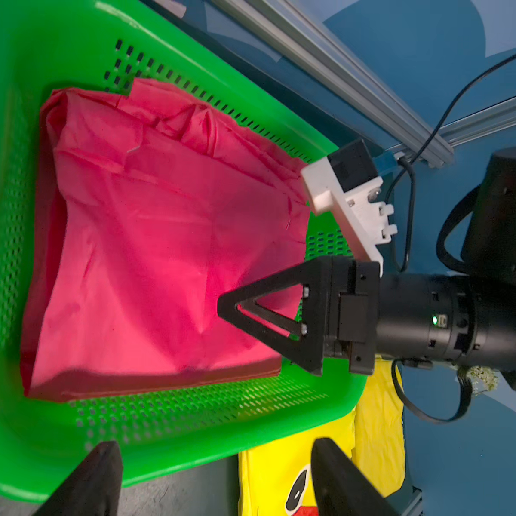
What move in the plane at right angles to the fingers makes the tool tip face the magenta cloth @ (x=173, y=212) head-on? No need to be exact. Spell it out.
left: thirty-seven millimetres / up: twenty-one millimetres
Sideways, where's the basket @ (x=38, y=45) compared to the fingertips? No need to be exact. Spell it out.
left: one hundred six millimetres
What's the approach-axis offset to the basket from the fingertips? No need to be exact. Spell it out.
one hundred forty-three millimetres
Report the distance the magenta cloth lies ahead of the fingertips along the gripper's heading. No need to be exact. Spell it out.
one hundred sixty-three millimetres
